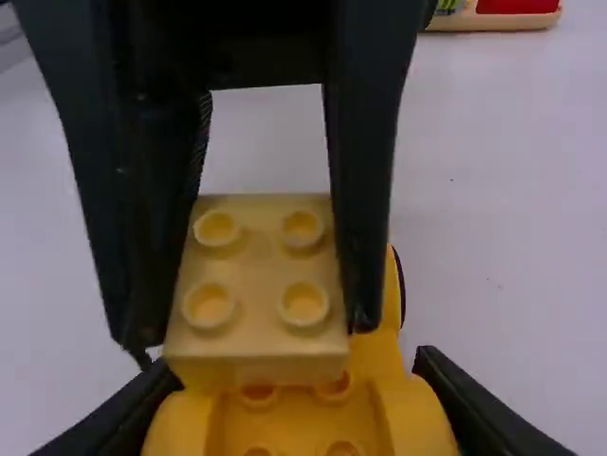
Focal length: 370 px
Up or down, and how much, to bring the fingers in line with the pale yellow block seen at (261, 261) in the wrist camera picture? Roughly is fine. 4 cm up
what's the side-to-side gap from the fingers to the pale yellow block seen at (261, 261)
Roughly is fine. 1 cm left
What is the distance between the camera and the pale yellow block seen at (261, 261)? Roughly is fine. 7 cm
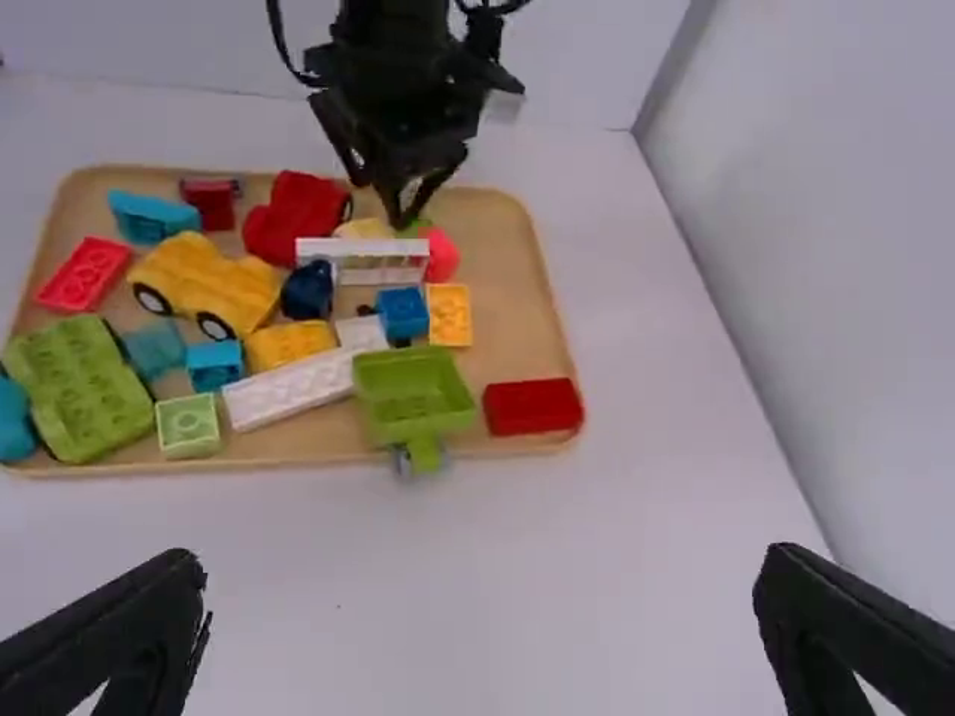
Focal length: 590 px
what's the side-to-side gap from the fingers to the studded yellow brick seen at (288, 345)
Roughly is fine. 13 cm left
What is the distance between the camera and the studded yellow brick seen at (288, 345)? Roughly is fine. 39 cm
